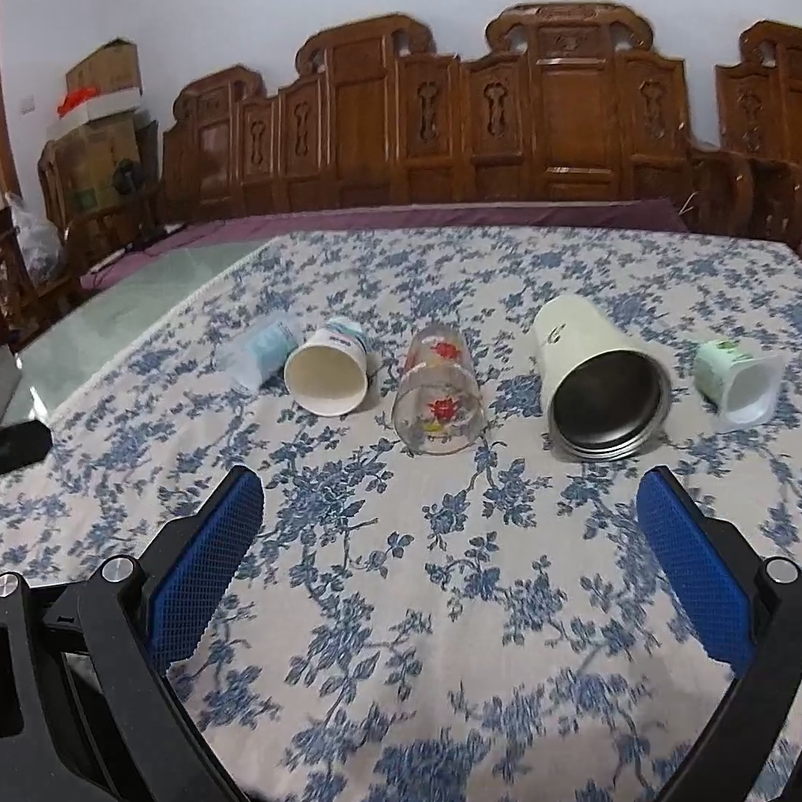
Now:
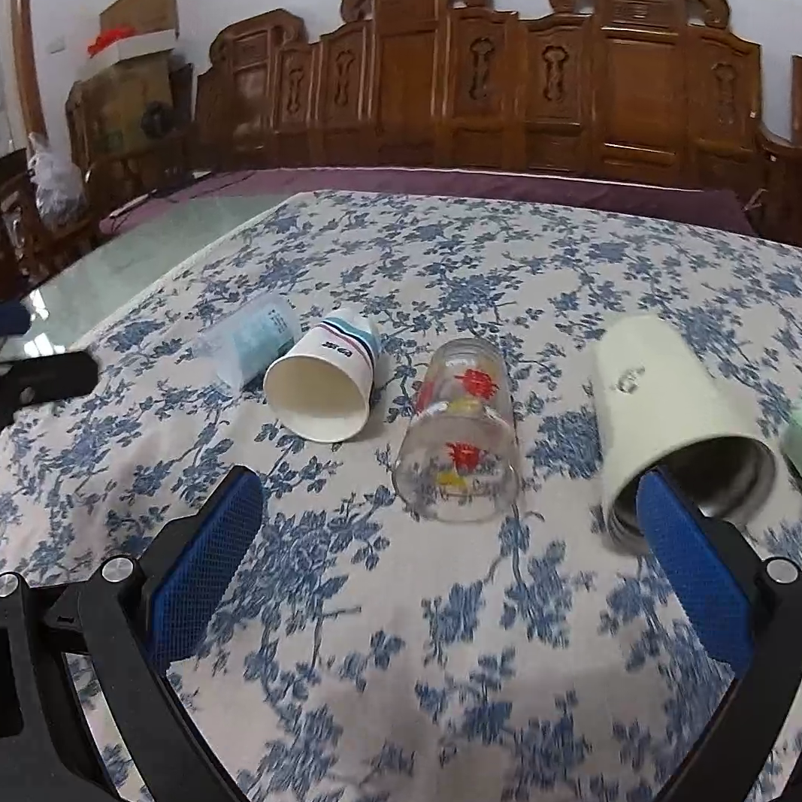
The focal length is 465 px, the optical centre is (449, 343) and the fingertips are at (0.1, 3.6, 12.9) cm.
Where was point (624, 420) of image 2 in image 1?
[551, 360]
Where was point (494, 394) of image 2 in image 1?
[459, 357]
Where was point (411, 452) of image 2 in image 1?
[401, 412]
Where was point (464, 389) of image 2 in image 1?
[438, 354]
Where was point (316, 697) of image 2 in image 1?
[350, 586]
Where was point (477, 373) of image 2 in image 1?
[445, 345]
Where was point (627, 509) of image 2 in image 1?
[565, 425]
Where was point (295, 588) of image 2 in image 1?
[325, 514]
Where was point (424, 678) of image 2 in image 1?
[431, 559]
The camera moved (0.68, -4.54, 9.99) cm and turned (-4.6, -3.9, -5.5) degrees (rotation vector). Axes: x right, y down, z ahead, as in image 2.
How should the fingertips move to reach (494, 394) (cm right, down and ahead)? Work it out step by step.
Same point in image 1: (459, 357)
Lens distortion: small
Corrected for the turn = (459, 357) rotated by (4.6, 3.9, 5.5) degrees = (491, 322)
Parallax in y = 322 − 394 = -72 px
Pixels from centre = 322 − 343 = -21 px
Depth = (focal length × move down − pixels from centre × move ahead) ÷ parallax = (465 × (-4.54) − (-21) × 9.99) ÷ (-72) = (-2111.1 − (-209.79)) ÷ (-72) = -1901.31 ÷ (-72) = 26.4 cm
Right of the camera = (x − centre x) × depth ÷ focal length = (494 − 449) × 26.4 ÷ 465 = 2.6 cm
Down from the camera = (y − centre y) × depth ÷ focal length = (394 − 343) × 26.4 ÷ 465 = 2.9 cm
From the fingertips = (right, down, depth) − fingertips = (2.6, 2.9, 26.4) − (0.1, 3.6, 12.9) = (2.5, -0.7, 13.5) cm
Between the fingers? no
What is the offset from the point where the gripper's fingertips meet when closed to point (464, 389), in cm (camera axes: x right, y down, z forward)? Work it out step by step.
Same point in image 1: (438, 354)
Lens distortion: small
Corrected for the turn = (438, 354) rotated by (4.6, 3.9, 5.5) degrees = (470, 317)
Parallax in y = 317 − 389 = -72 px
Pixels from centre = 317 − 343 = -26 px
Depth = (focal length × move down − pixels from centre × move ahead) ÷ parallax = (465 × (-4.54) − (-26) × 9.99) ÷ (-72) = (-2111.1 − (-259.74)) ÷ (-72) = -1851.36 ÷ (-72) = 25.7 cm
Right of the camera = (x − centre x) × depth ÷ focal length = (464 − 449) × 25.7 ÷ 465 = 0.8 cm
Down from the camera = (y − centre y) × depth ÷ focal length = (389 − 343) × 25.7 ÷ 465 = 2.5 cm
From the fingertips = (right, down, depth) − fingertips = (0.8, 2.5, 25.7) − (0.1, 3.6, 12.9) = (0.7, -1.1, 12.8) cm
Between the fingers? no
